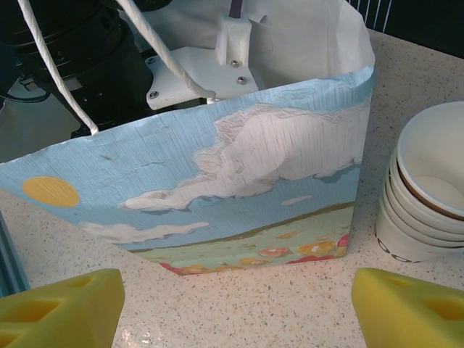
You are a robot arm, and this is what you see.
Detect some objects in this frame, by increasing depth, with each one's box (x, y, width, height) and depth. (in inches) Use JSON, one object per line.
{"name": "painted paper gift bag", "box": [0, 0, 374, 275], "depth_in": 6.1}
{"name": "white paper cup", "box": [390, 150, 74, 91], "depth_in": 7.3}
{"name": "white paper cup", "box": [383, 178, 81, 70], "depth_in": 8.3}
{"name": "white paper cup", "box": [397, 102, 67, 118], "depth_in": 9.0}
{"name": "white paper cup", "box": [374, 199, 90, 63], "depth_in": 10.5}

